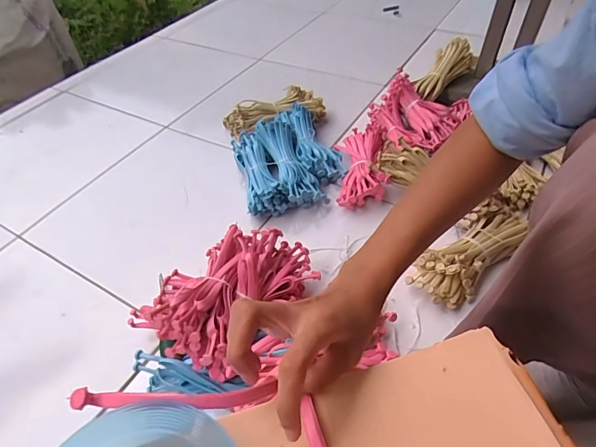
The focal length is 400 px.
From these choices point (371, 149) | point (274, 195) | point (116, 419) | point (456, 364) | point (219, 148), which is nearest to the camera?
point (116, 419)

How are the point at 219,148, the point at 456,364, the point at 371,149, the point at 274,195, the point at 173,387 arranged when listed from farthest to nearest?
the point at 219,148 > the point at 371,149 > the point at 274,195 > the point at 173,387 > the point at 456,364

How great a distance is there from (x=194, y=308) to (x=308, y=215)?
0.316m

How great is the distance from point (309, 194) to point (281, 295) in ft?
0.700

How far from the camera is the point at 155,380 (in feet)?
1.699

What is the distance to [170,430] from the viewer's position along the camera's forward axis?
0.255 m

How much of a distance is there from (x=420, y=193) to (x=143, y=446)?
278 mm

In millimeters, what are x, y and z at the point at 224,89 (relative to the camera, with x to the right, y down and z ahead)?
(-195, -354, 1047)

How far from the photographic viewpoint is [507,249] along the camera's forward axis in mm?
609

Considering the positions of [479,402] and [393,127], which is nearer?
[479,402]

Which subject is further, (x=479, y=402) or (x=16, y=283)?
(x=16, y=283)

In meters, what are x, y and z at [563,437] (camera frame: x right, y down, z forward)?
(0.164, 0.132, 0.245)

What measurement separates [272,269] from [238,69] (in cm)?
113.2

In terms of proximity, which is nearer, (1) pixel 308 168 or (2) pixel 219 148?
(1) pixel 308 168

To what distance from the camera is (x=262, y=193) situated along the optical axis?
67.2 cm

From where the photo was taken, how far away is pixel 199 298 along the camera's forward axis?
1.605ft

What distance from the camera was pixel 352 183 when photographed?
709 millimetres

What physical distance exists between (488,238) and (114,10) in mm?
1881

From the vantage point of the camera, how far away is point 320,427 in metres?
0.258

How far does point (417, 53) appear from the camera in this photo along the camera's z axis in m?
1.086

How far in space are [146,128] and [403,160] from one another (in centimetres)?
65.4

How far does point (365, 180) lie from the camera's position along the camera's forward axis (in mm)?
702

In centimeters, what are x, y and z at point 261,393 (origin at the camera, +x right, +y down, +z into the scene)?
(-2.5, 11.4, 26.6)
